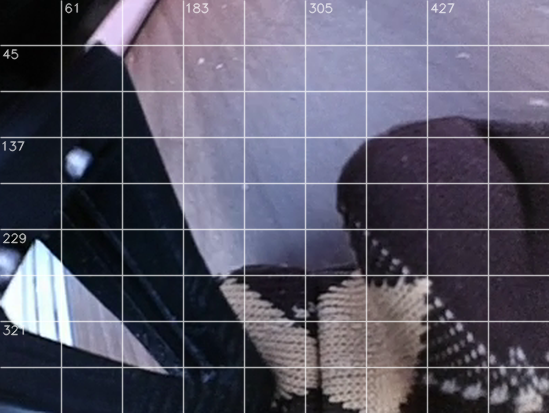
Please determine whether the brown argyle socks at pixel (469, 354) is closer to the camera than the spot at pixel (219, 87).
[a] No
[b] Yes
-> [b]
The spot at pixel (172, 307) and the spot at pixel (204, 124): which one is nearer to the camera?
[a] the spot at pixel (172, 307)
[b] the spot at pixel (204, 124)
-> [a]
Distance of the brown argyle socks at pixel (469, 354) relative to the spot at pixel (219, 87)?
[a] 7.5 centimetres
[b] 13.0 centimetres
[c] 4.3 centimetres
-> [b]
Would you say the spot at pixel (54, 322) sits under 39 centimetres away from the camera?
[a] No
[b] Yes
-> [b]
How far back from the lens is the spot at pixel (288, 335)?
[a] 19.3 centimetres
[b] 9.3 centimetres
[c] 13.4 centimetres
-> [b]
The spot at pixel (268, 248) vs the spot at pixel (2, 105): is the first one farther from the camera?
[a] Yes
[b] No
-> [a]
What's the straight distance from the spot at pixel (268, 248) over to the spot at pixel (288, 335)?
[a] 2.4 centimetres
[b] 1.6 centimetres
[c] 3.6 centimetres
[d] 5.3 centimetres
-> [c]
